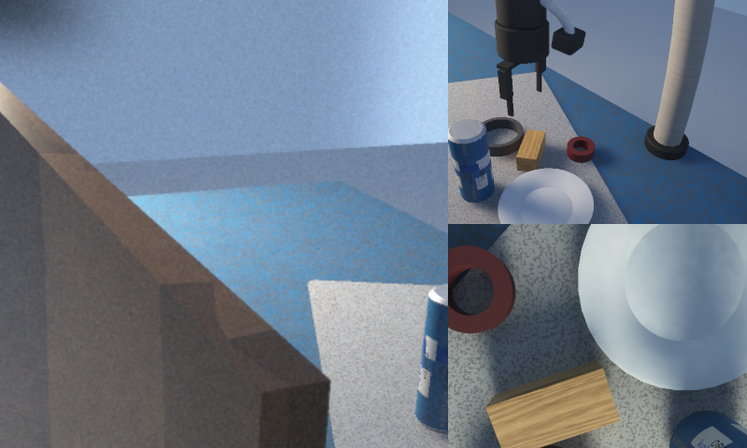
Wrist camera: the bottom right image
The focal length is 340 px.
Input: How far is the plate seen at [690, 278] to the block seen at [552, 409]?
Output: 13 centimetres
Input: nearer the camera? pixel [588, 436] or the block seen at [552, 409]
Output: the block seen at [552, 409]
Input: How far does the camera sit from pixel [611, 318]?
Output: 23 centimetres
Input: How far does the plate seen at [690, 278] lie from the point of view of this shot?
Output: 24 centimetres
